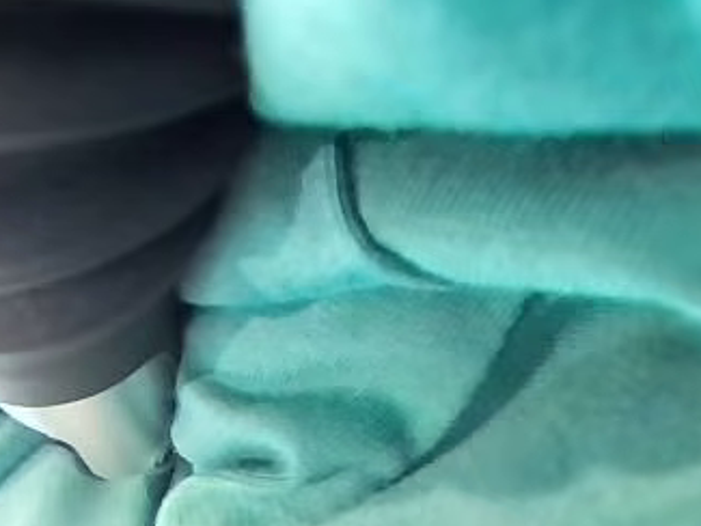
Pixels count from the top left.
At what distance from the camera does the green folds located at (x=605, y=376) appear? Tell me briefly.
Answer: Looks like 75 mm.
What's the distance from my viewpoint to pixel (x=29, y=149)? Tell me briefly.
Answer: Approximately 62 mm.
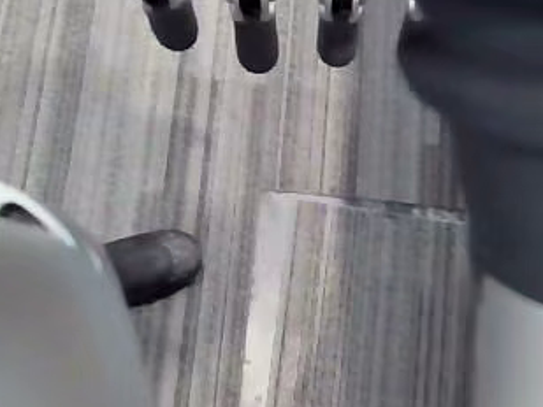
At what distance from the camera does pixel (x=60, y=153) appear? Tell me briefly.
Answer: Looks like 540 mm.
What's the distance from my viewpoint to pixel (x=183, y=148)? Tell me briefly.
Answer: Approximately 554 mm.
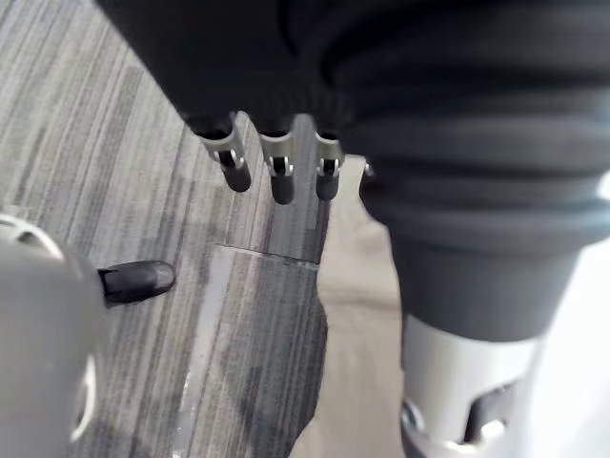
At what distance from the camera does the striped floor located at (x=115, y=143) appear? Tell me briefly.
Answer: Looks like 524 mm.
What's the distance from my viewpoint to pixel (x=179, y=243)? Tell me briefly.
Answer: Approximately 526 mm.
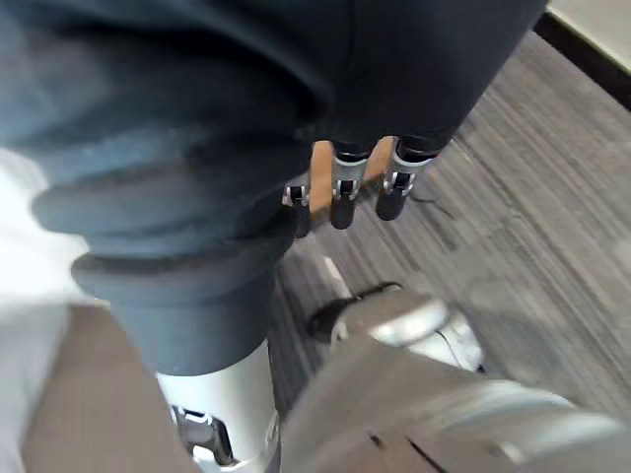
At what distance from the camera does the grey striped carpet located at (x=523, y=236) appear? Tell me briefly.
Answer: Looks like 519 mm.
What's the distance from my viewpoint to pixel (x=264, y=82)? Tell me briefly.
Answer: Approximately 52 mm.
